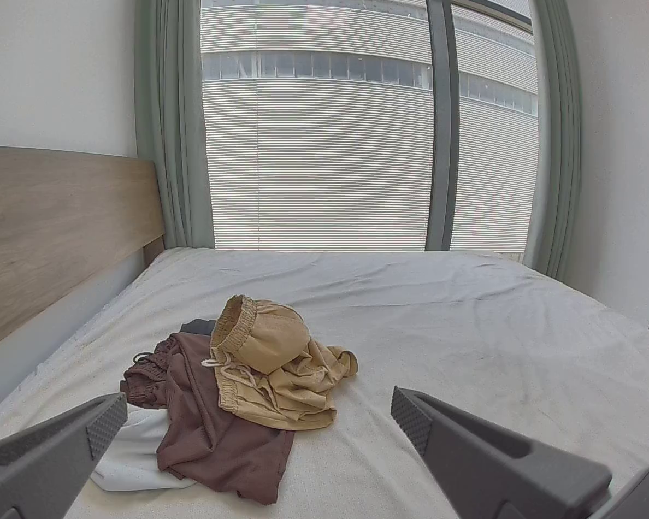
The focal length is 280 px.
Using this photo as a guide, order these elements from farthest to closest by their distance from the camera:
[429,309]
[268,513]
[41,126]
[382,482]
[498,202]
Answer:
[498,202] → [429,309] → [41,126] → [382,482] → [268,513]

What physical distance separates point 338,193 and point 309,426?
136.5 cm

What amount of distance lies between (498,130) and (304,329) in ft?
6.20

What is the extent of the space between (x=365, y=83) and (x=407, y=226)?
2.903ft

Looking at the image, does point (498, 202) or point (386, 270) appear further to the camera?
point (498, 202)

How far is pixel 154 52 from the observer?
3.335 feet

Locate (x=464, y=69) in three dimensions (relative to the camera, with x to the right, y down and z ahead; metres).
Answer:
(0.923, -1.139, 1.515)

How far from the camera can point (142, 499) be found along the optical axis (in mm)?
245

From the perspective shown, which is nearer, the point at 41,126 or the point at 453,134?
the point at 41,126

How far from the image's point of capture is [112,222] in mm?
808

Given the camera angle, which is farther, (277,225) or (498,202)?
(498,202)

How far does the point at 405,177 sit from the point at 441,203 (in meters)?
0.27

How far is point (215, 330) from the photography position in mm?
531

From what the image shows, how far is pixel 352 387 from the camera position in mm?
548

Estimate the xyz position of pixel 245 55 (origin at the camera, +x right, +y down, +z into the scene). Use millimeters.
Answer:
(-378, -1129, 1302)

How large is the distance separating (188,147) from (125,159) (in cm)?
35.5

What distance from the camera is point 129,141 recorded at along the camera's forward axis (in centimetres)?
106.5

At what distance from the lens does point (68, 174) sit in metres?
0.55

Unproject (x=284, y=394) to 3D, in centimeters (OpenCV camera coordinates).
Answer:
(-5.9, 22.4, 44.3)

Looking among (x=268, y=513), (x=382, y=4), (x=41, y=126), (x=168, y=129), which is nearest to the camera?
(x=268, y=513)

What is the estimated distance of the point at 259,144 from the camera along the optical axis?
145.1 centimetres

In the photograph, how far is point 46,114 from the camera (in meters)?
0.47

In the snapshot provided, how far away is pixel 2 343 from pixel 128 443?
1.345ft
